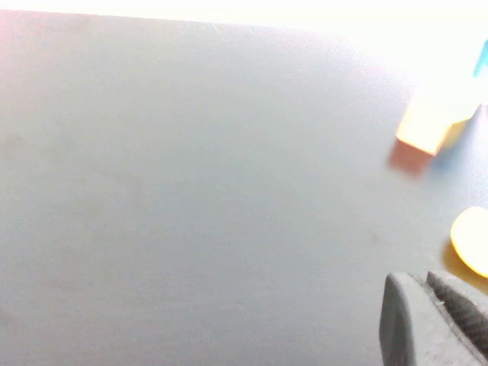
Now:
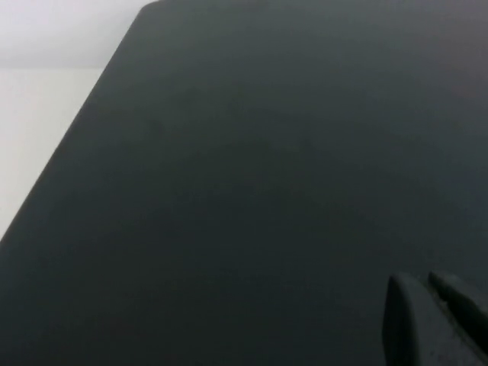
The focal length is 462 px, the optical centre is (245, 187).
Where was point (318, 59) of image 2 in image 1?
[155, 111]
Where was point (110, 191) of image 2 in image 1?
out of view
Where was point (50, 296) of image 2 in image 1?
out of view
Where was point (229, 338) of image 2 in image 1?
out of view
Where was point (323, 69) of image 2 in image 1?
[160, 124]
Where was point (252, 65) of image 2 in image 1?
[90, 116]
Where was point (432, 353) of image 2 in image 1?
on the gripper
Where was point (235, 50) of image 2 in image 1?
[72, 96]
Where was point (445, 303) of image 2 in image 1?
on the gripper
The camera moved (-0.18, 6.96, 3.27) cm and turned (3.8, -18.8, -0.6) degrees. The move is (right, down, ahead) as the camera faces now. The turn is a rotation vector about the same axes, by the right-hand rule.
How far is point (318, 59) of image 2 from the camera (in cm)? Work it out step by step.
Same point in image 1: (155, 111)
Lens distortion: small
With the camera's turn undone = (155, 111) rotated by (-3.8, 18.8, 0.6) degrees = (309, 143)
Shift in y = 143 − 59 = 84 px
Pixels from centre = 143 − 187 = -44 px
Depth = (focal length × move down − pixels from centre × move ahead) ÷ shift = (462 × 6.96 − (-44) × 3.27) ÷ 84 = (3215.52 − (-143.88)) ÷ 84 = 3359.4 ÷ 84 = 40.0 cm
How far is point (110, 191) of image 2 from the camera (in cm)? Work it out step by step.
Same point in image 1: out of view, so can't triangulate
Estimated depth ≈ 27.0 cm
